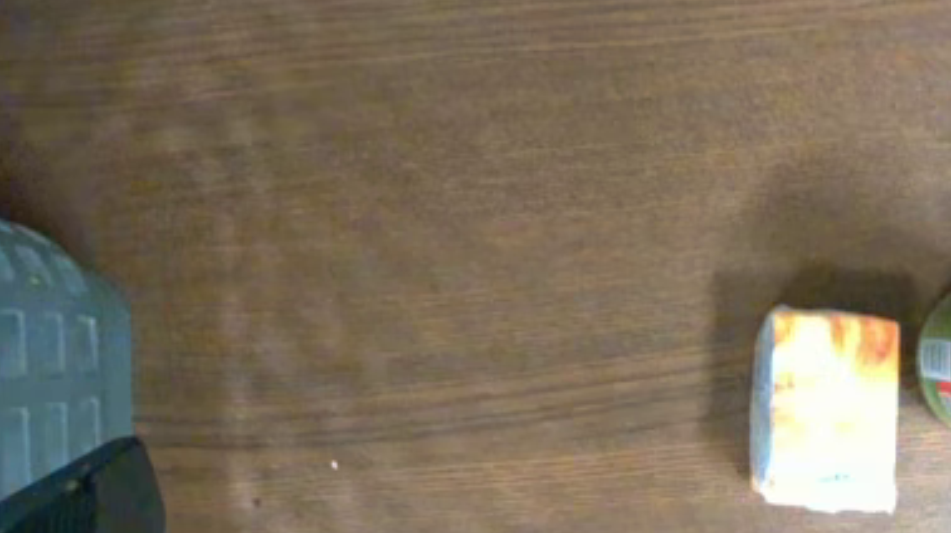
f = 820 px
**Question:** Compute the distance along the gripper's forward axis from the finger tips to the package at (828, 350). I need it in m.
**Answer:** 0.191 meters.

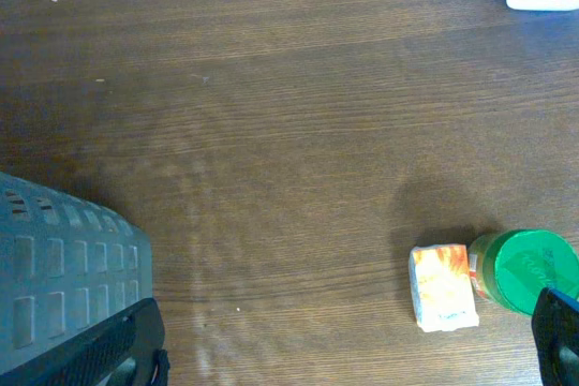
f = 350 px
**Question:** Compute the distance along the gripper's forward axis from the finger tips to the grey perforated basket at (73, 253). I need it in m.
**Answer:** 0.126 meters.

